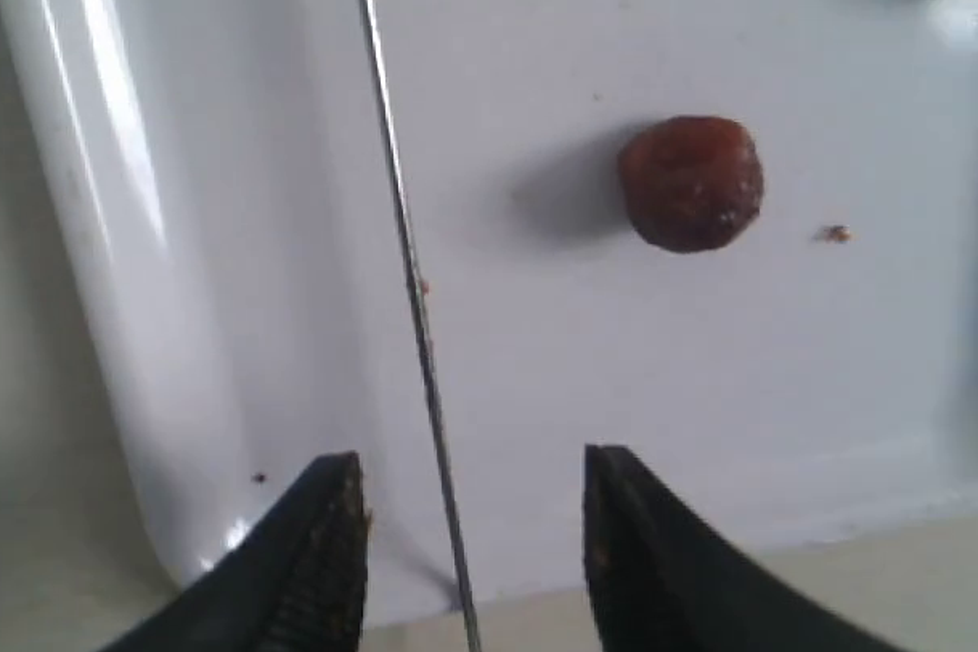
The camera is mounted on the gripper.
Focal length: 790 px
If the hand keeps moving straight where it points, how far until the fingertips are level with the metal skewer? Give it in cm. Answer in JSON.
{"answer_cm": 3.7}
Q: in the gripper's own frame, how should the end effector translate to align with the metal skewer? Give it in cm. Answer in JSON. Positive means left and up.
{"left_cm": 1.0, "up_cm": 2.2}
